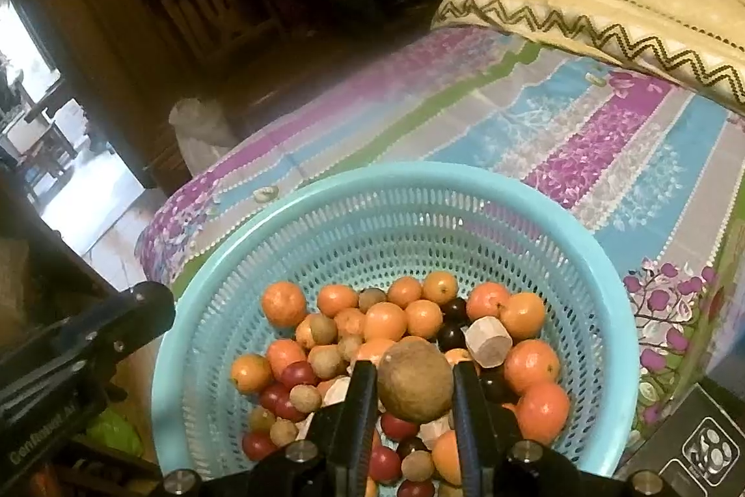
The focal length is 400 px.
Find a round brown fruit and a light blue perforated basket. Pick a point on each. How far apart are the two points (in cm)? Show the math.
Round brown fruit: pixel (416, 389), depth: about 10.7 cm
Light blue perforated basket: pixel (351, 231), depth: about 37.9 cm
Difference across the image: about 9.6 cm
Depth difference = 37.9 - 10.7 = 27.2 cm
Distance = sqrt(difference across the image^2 + depth difference^2) = sqrt(9.6^2 + 27.2^2) = 28.8 cm
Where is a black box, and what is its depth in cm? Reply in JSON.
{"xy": [695, 453], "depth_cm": 16.5}
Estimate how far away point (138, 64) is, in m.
0.942
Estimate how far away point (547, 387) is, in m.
0.253
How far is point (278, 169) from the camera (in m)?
0.564
